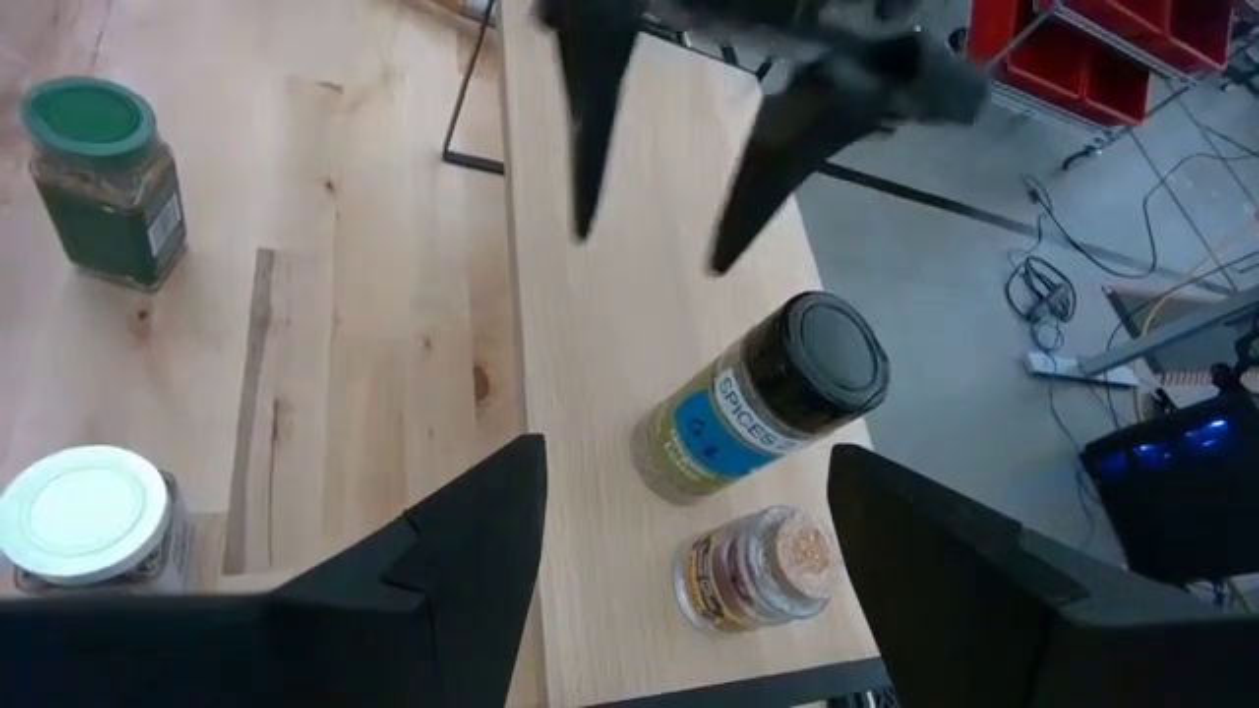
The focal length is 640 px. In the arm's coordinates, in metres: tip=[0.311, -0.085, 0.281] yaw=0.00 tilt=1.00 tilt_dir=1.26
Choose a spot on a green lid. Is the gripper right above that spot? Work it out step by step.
Green lid: at (89, 120)
Spot straight below the gripper: (413, 667)
Gap right in the picture: about -0.193 m
Gap up in the picture: about 0.193 m
Picture right, in the arm's axes = (cos(yaw), sin(yaw)) = (cos(0.00), sin(0.00)) = (1.000, 0.000)
Picture up, in the arm's axes = (-sin(yaw), cos(yaw)) = (0.000, 1.000)
Move = gap right * picture right + gap up * picture up = -0.193 * (1.000, 0.000) + 0.193 * (0.000, 1.000) = (-0.193, 0.193) m
Goal = tip + move = (0.311, -0.085) + (-0.193, 0.193) = (0.118, 0.108) m
Length of the move = sqrt((-0.193)^2 + 0.193^2) = 0.273 m
Lined up (within 0.02 m)? 0.273 >= 0.02, so no
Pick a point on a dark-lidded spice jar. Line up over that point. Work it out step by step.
Dark-lidded spice jar: at (793, 382)
Spot straight below the gripper: (413, 667)
Gap right in the picture: about 0.063 m
Gap up in the picture: about 0.056 m
Picture right, in the arm's axes = (cos(yaw), sin(yaw)) = (cos(0.00), sin(0.00)) = (1.000, 0.000)
Picture up, in the arm's axes = (-sin(yaw), cos(yaw)) = (0.000, 1.000)
Move = gap right * picture right + gap up * picture up = 0.063 * (1.000, 0.000) + 0.056 * (0.000, 1.000) = (0.063, 0.056) m
Goal = tip + move = (0.311, -0.085) + (0.063, 0.056) = (0.374, -0.029) m
Length of the move = sqrt(0.063^2 + 0.056^2) = 0.084 m
Already lined up (within 0.02 m)? 0.084 >= 0.02, so no
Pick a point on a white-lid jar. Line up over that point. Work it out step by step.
White-lid jar: at (93, 524)
Spot straight below the gripper: (413, 667)
Gap right in the picture: about -0.128 m
Gap up in the picture: about 0.025 m
Picture right, in the arm's axes = (cos(yaw), sin(yaw)) = (cos(0.00), sin(0.00)) = (1.000, 0.000)
Picture up, in the arm's axes = (-sin(yaw), cos(yaw)) = (0.000, 1.000)
Move = gap right * picture right + gap up * picture up = -0.128 * (1.000, 0.000) + 0.025 * (0.000, 1.000) = (-0.128, 0.025) m
Goal = tip + move = (0.311, -0.085) + (-0.128, 0.025) = (0.183, -0.060) m
Length of the move = sqrt((-0.128)^2 + 0.025^2) = 0.130 m
Already lined up (within 0.02 m)? 0.130 >= 0.02, so no
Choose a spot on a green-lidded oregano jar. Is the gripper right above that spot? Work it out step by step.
Green-lidded oregano jar: at (103, 160)
Spot straight below the gripper: (413, 667)
Gap right in the picture: about -0.184 m
Gap up in the picture: about 0.179 m
Picture right, in the arm's axes = (cos(yaw), sin(yaw)) = (cos(0.00), sin(0.00)) = (1.000, 0.000)
Picture up, in the arm's axes = (-sin(yaw), cos(yaw)) = (0.000, 1.000)
Move = gap right * picture right + gap up * picture up = -0.184 * (1.000, 0.000) + 0.179 * (0.000, 1.000) = (-0.184, 0.179) m
Goal = tip + move = (0.311, -0.085) + (-0.184, 0.179) = (0.127, 0.094) m
Length of the move = sqrt((-0.184)^2 + 0.179^2) = 0.257 m
Lined up (within 0.02 m)? 0.257 >= 0.02, so no
